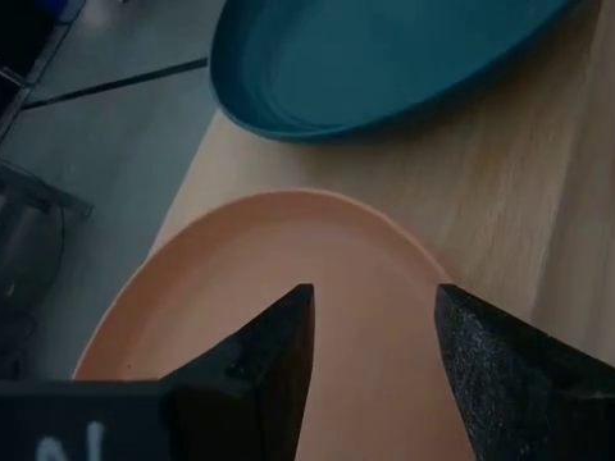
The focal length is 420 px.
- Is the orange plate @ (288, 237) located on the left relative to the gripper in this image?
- yes
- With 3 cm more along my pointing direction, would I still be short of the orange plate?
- yes
